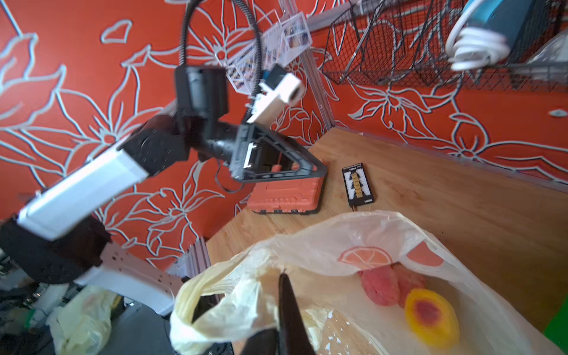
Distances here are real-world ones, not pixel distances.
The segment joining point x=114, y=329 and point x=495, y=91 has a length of 49.5 in.
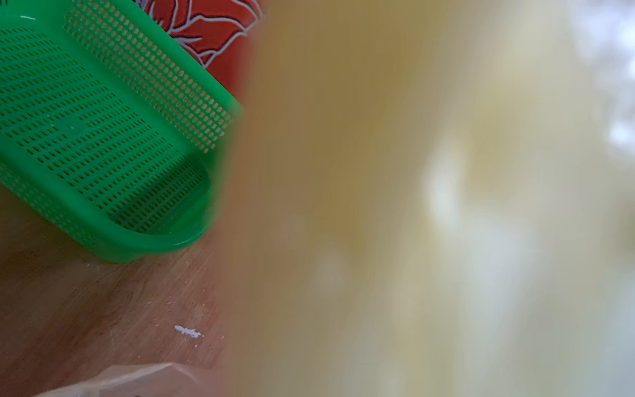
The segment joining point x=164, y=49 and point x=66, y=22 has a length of 5.2 in.
